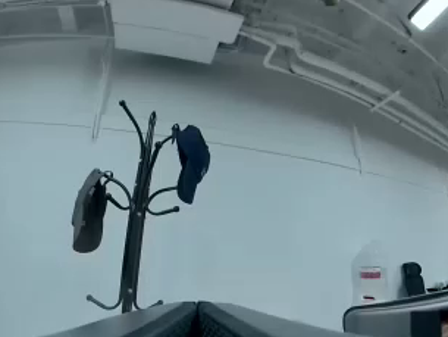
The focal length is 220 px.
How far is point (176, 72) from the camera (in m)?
1.987
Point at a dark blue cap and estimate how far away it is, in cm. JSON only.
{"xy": [190, 161], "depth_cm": 73.9}
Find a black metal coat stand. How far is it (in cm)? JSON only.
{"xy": [135, 249], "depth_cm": 71.7}
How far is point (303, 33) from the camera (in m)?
1.735
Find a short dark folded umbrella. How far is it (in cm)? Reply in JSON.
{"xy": [90, 212], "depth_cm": 81.7}
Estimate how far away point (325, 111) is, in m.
2.234
